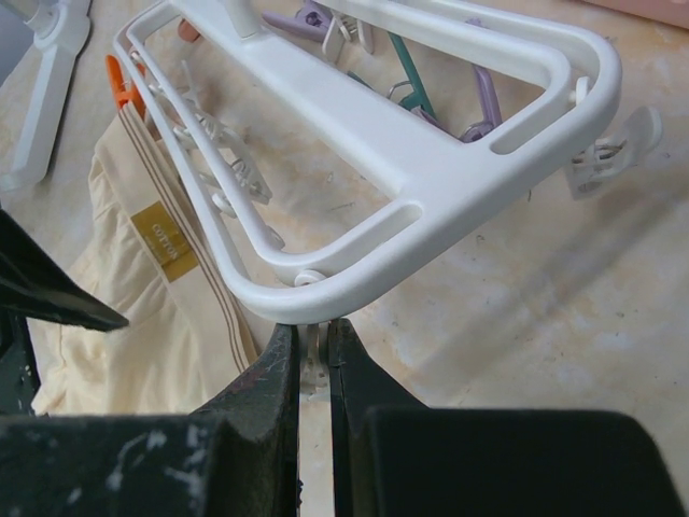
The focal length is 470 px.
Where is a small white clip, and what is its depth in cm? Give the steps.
Location: (613, 155)
Endpoints: (569, 188), (660, 118)
Apparent size = √((660 − 569)² + (188 − 118)²) = 115 px
Physical size ≈ 5.0 cm
Distance = focal length × physical size / apparent size = 470 × 5.0 / 115 = 20.4 cm
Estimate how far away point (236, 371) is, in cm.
26.6
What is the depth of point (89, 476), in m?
0.031
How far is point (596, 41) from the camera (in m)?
0.138
